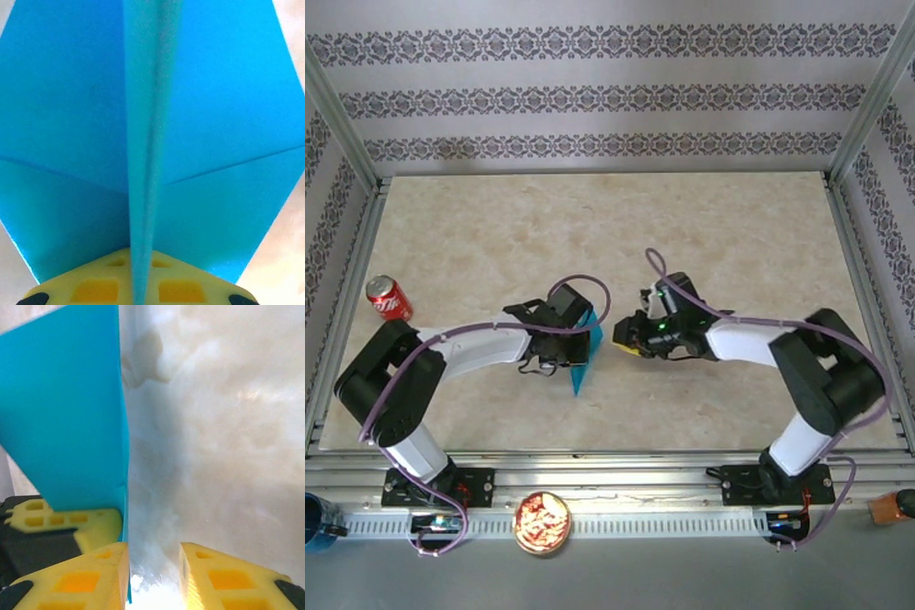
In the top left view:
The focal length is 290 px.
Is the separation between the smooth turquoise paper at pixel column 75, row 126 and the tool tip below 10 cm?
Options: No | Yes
Yes
